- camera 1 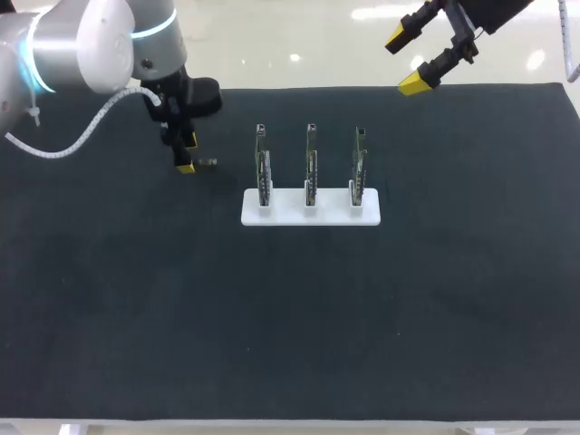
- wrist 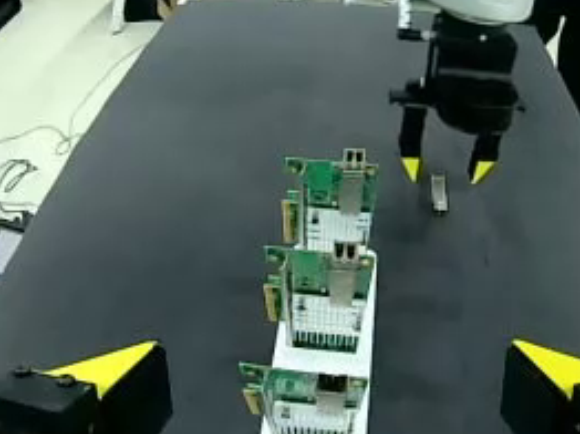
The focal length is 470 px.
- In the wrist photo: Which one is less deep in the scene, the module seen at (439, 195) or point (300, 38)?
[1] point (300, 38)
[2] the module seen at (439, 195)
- 2
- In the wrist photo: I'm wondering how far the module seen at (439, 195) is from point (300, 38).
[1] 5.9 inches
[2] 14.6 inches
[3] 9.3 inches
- 2
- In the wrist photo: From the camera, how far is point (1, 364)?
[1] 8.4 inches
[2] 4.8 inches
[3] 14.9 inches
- 3
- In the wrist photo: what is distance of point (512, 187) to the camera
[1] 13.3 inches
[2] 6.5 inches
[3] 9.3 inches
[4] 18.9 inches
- 4
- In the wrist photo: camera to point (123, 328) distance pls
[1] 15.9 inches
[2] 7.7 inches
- 1
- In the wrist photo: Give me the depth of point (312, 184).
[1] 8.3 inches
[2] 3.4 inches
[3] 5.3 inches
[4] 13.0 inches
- 4
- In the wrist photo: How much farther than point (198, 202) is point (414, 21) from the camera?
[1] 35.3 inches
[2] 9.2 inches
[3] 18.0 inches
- 2
